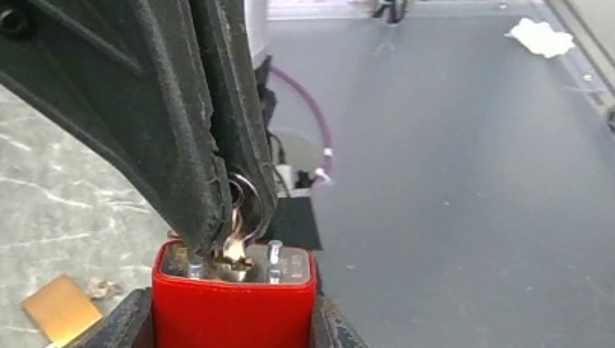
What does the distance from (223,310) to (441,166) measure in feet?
2.008

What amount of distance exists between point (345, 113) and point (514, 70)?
247 millimetres

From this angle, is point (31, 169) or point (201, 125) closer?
point (201, 125)

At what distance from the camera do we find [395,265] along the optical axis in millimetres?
617

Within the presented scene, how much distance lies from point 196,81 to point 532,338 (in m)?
0.536

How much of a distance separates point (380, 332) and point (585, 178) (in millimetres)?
323

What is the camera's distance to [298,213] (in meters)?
0.643

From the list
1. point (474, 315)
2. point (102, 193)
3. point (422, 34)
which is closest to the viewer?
point (474, 315)

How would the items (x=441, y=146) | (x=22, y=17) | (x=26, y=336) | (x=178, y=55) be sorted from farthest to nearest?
1. (x=441, y=146)
2. (x=26, y=336)
3. (x=22, y=17)
4. (x=178, y=55)

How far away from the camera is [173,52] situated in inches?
4.74

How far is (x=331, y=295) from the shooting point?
0.583m

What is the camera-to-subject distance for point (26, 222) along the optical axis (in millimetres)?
600

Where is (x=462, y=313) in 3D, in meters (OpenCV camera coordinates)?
(0.138, 0.126, 0.590)

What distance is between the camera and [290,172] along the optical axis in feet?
2.212

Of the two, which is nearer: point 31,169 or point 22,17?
point 22,17

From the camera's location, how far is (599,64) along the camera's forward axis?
89.0cm

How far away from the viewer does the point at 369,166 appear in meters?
0.704

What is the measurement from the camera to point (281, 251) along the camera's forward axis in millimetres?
138

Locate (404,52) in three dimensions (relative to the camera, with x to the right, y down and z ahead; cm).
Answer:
(12.1, -15.1, 85.3)

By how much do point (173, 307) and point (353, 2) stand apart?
822 millimetres

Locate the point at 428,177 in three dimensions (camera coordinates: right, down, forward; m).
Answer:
(0.127, 0.005, 0.704)

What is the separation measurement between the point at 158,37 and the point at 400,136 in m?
0.637
